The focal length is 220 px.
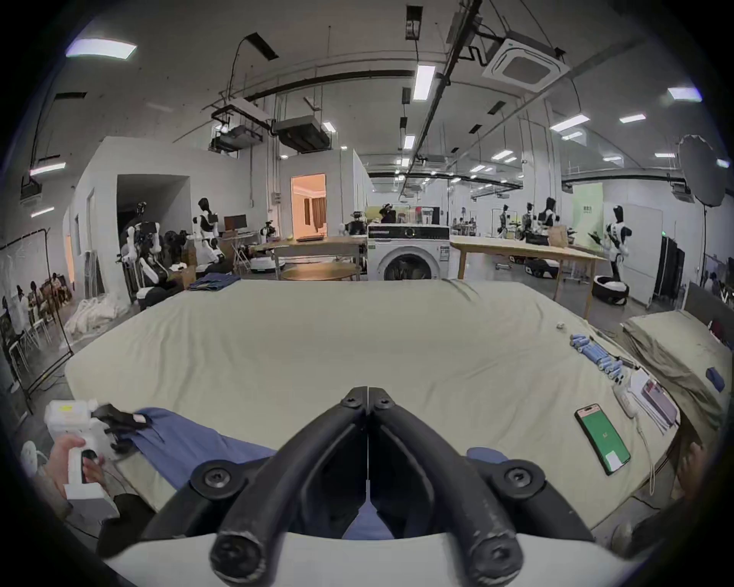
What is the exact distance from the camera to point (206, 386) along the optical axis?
36.3 centimetres

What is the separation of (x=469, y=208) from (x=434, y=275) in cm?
702.6

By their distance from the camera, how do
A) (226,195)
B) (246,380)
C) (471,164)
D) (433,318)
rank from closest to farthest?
(246,380)
(433,318)
(226,195)
(471,164)

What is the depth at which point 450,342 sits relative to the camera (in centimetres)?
53.9

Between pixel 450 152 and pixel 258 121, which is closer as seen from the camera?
pixel 258 121

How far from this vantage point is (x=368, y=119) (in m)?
6.63

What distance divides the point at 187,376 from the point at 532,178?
24.873 feet

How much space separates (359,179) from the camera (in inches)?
254.33

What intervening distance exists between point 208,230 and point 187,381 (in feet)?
12.71

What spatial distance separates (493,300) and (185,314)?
4.207 ft

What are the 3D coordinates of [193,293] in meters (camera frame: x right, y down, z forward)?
(-0.947, -0.003, 0.943)

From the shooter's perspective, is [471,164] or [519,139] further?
[471,164]

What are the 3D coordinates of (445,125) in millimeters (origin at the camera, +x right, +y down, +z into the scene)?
(3126, -6702, 6591)

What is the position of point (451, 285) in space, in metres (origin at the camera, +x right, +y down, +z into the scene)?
(0.412, -0.040, 1.012)

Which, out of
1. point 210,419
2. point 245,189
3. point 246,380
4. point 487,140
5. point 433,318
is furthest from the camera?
point 487,140

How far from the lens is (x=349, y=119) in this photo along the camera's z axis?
652.9 cm

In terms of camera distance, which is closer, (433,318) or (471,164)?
(433,318)

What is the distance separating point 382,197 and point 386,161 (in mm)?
1540

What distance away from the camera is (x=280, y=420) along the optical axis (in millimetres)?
313

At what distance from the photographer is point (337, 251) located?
165.6 centimetres

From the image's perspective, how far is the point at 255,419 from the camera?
0.31 m

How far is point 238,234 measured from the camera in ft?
15.34

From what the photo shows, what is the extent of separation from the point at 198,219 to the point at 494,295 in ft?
13.69
